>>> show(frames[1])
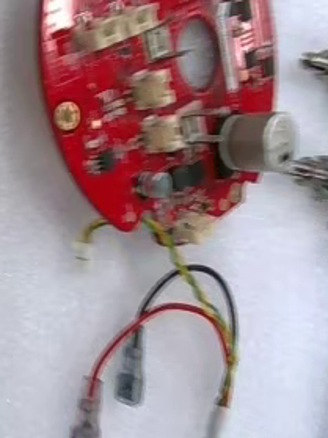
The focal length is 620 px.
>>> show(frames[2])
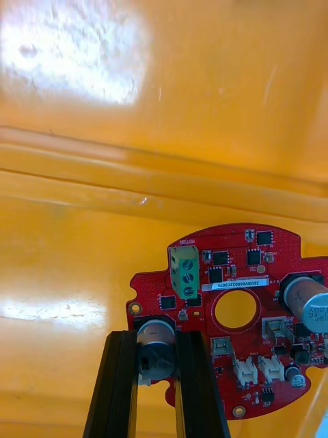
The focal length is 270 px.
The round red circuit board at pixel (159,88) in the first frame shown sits 0.15 m from the camera.
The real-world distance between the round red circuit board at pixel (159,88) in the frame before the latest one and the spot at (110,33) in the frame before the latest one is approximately 0.02 m.
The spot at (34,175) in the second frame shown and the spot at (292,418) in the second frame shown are 0.28 m apart.
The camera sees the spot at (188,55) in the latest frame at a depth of 0.20 m.
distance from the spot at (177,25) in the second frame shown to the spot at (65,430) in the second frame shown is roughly 0.40 m
